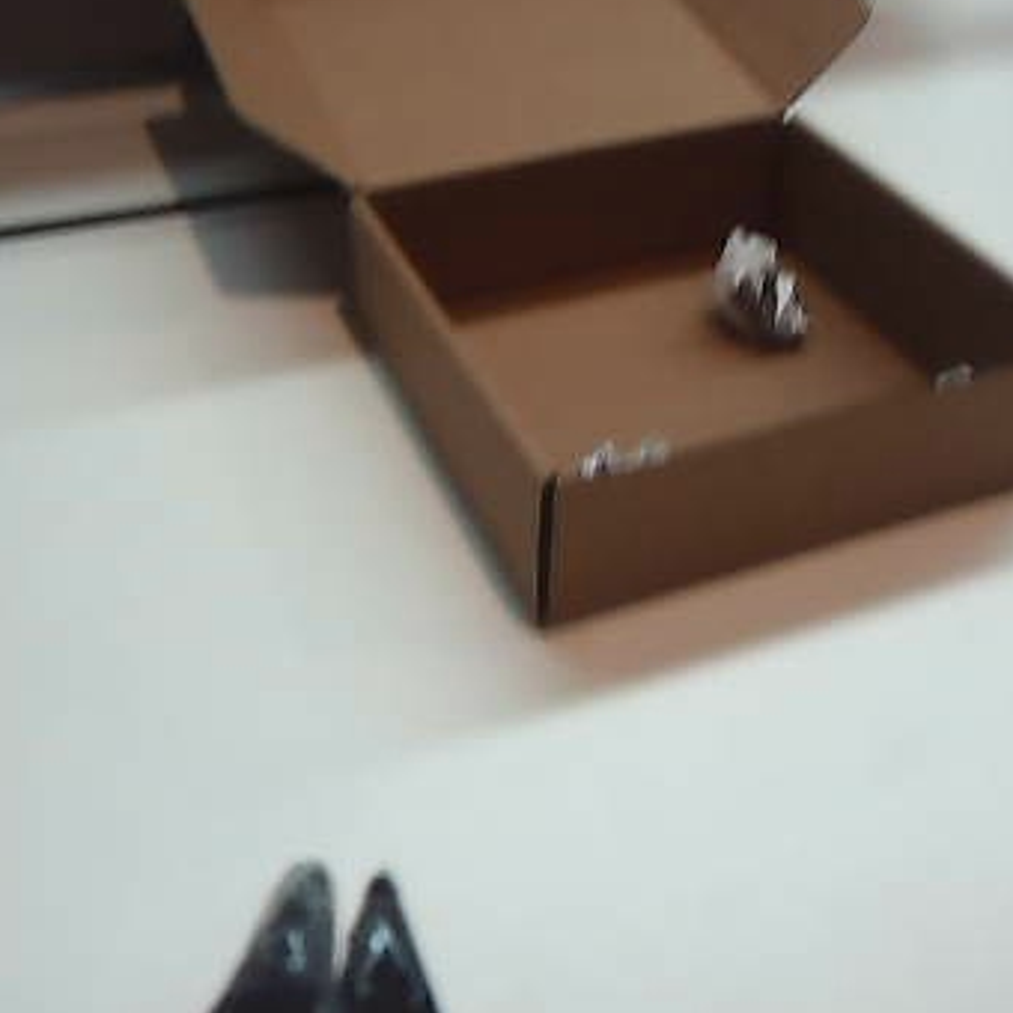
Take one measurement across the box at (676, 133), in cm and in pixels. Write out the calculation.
Physical size ≈ 24.9 cm
Edge pixels: (365, 314), (857, 29)
Size in the image = √((857 - 365)² + (314 - 29)²) = 569 px
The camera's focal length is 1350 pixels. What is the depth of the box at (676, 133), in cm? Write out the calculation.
Distance = focal length · physical size / size in the image = 1350 · 24.9 / 569 = 59.1 cm
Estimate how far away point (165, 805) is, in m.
0.38
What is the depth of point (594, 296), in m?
0.58
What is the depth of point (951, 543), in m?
0.47
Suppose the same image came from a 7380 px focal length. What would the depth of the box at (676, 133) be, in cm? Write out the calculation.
Distance = focal length · physical size / size in the image = 7380 · 24.9 / 569 = 323.0 cm
